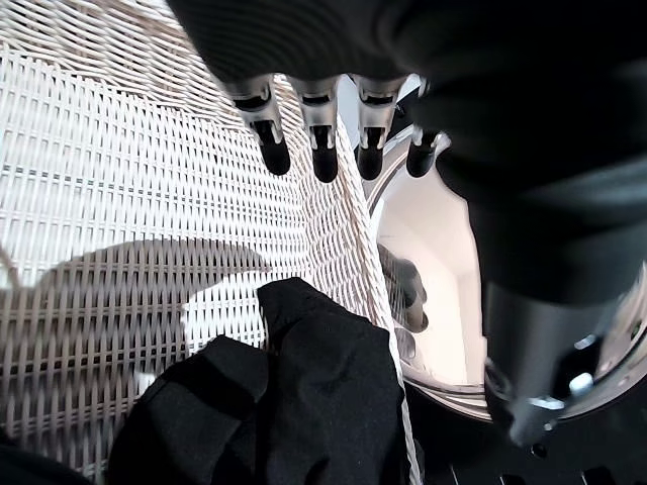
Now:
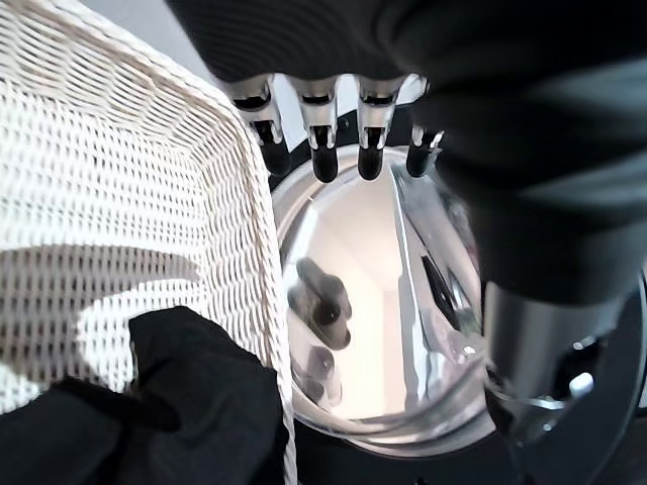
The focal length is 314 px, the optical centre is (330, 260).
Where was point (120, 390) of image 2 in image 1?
[258, 347]
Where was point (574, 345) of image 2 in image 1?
on the gripper
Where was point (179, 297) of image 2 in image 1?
[290, 272]
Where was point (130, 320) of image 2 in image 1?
[258, 289]
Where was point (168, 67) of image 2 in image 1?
hidden
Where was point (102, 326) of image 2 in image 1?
[237, 296]
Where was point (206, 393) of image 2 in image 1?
[334, 346]
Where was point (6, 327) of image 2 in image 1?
[172, 295]
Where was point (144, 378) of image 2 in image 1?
[276, 337]
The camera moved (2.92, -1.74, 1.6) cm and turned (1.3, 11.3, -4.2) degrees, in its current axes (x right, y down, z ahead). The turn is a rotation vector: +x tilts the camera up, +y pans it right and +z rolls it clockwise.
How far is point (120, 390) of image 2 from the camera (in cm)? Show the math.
Same point in image 1: (258, 347)
Lens distortion: small
With the camera's turn undone = (258, 347) rotated by (-1.3, -11.3, 4.2) degrees = (181, 353)
Parallax in x = 181 − 120 = 61 px
Pixels from centre = 181 − 330 = -149 px
Depth = (focal length × move right − pixels from centre × move ahead) / parallax = (314 × 2.92 − (-149) × 1.6) / 61 = (916.88 − (-238.4)) / 61 = 1155.28 / 61 = 18.9 cm
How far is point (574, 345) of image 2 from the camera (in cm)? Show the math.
Same point in image 1: it moves with the camera, so can't triangulate
Depth ≈ 6.6 cm
